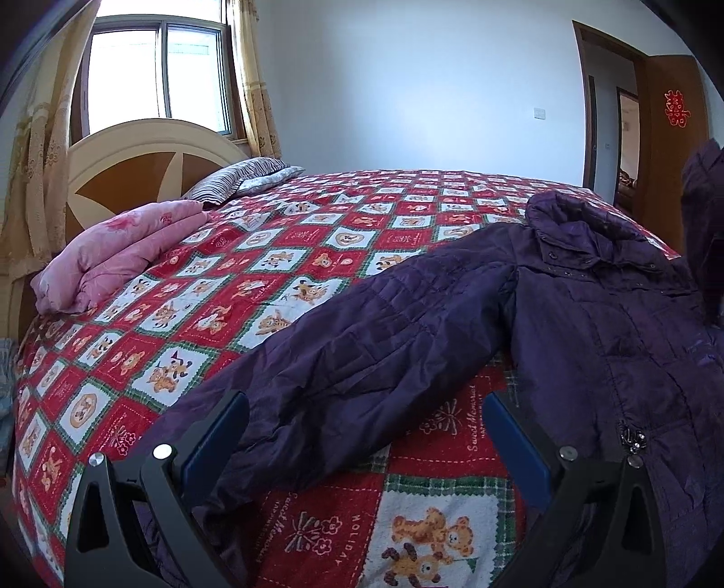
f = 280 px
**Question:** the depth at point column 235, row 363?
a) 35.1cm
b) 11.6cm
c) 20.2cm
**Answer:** c

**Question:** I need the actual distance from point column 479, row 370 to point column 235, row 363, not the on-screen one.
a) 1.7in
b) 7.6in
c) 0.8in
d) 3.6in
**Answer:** b

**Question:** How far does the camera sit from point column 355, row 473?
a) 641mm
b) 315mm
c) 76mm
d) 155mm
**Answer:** d

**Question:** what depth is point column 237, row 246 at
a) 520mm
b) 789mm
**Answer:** a

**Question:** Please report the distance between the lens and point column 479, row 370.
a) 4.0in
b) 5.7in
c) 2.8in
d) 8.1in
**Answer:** d

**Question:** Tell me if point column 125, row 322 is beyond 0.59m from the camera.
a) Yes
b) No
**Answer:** b

